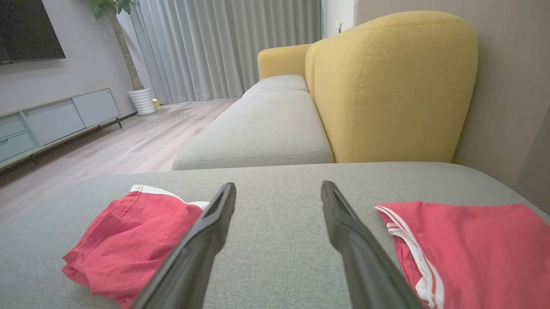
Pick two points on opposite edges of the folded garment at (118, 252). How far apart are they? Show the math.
Actual span ≈ 15.2 cm
Edge pixels: (90, 289), (166, 191)
Span in pixels = √((166 − 90)² + (289 − 191)²) = 124 px
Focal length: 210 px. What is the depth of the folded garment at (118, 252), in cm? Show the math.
Depth = focal length × actual span ÷ span in pixels = 210 × 15.2 ÷ 124 = 25.7 cm
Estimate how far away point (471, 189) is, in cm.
37.2
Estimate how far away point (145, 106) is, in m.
3.25
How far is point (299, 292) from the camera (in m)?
0.24
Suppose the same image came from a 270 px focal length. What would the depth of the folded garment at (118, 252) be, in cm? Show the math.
Depth = focal length × actual span ÷ span in pixels = 270 × 15.2 ÷ 124 = 33.1 cm
